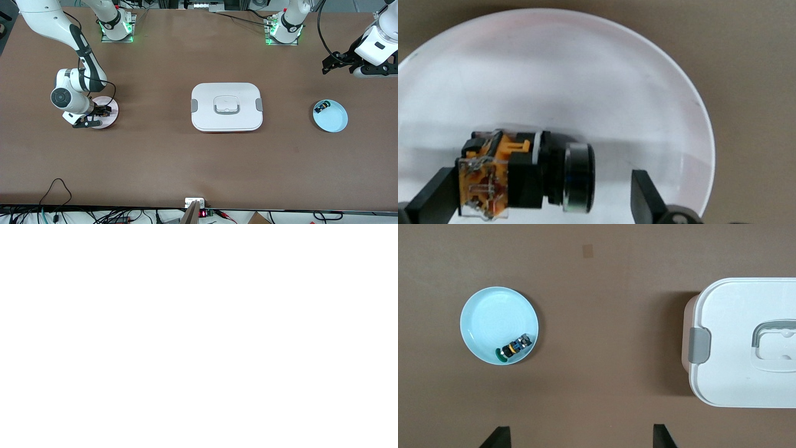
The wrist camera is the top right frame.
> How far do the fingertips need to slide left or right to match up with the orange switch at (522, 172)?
1.0 cm left
